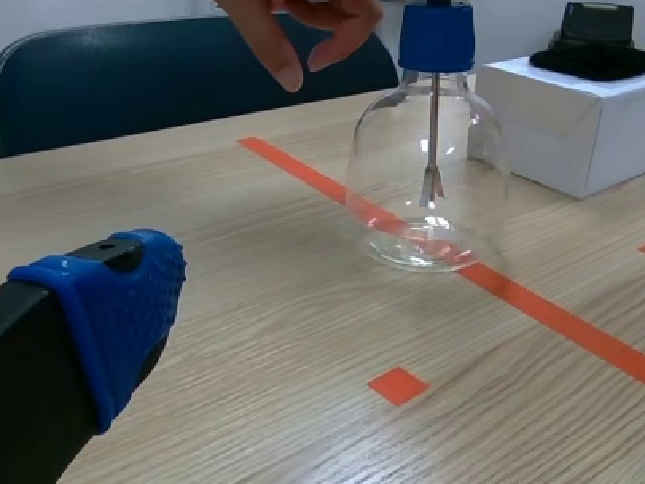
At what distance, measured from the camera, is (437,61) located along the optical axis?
31.6 centimetres

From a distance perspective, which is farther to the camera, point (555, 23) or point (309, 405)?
point (555, 23)

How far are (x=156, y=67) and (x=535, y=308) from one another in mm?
486

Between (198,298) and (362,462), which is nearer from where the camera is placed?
(362,462)

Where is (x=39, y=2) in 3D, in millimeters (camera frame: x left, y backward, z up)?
(566, -1318, 481)

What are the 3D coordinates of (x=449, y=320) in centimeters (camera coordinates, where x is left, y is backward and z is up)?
(-6.7, -32.5, -4.2)

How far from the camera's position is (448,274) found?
0.365m

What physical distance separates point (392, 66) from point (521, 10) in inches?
81.20

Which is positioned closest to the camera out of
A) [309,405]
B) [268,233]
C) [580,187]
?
[309,405]

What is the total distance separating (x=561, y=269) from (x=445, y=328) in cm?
9.7

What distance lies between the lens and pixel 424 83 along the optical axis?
1.074 ft

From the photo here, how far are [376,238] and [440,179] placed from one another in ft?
0.177

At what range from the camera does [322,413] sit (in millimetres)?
269

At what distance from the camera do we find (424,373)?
290mm

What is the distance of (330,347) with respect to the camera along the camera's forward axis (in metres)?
0.307

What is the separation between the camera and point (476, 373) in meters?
0.289

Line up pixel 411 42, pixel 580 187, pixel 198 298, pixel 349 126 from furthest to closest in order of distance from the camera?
pixel 349 126, pixel 580 187, pixel 198 298, pixel 411 42

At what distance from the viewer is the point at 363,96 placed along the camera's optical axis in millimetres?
689

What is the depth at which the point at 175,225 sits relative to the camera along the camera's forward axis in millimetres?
423

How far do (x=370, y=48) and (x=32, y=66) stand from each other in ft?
1.187

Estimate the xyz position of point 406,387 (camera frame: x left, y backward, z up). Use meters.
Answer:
(-0.039, -0.281, -0.066)

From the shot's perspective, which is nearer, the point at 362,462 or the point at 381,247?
the point at 362,462

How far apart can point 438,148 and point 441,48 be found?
0.163 ft
